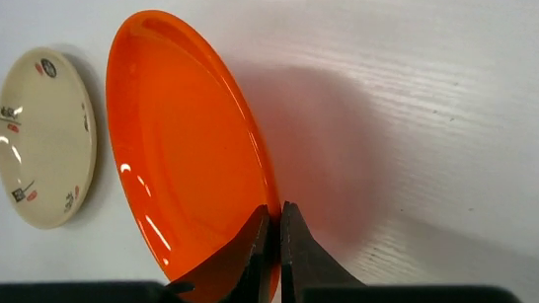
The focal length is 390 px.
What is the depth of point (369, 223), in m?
0.196
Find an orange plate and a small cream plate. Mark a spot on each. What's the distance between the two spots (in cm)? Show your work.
Orange plate: at (194, 166), depth ≈ 18.6 cm
Small cream plate: at (45, 120), depth ≈ 34.2 cm
Offset in the image plane ≈ 17.6 cm
Depth offset = 34.2 - 18.6 = 15.6 cm
Distance = sqrt(offset in the image plane^2 + depth offset^2) = sqrt(17.6^2 + 15.6^2) = 23.5 cm
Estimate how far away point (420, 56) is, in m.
0.180
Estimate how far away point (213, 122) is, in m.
0.171
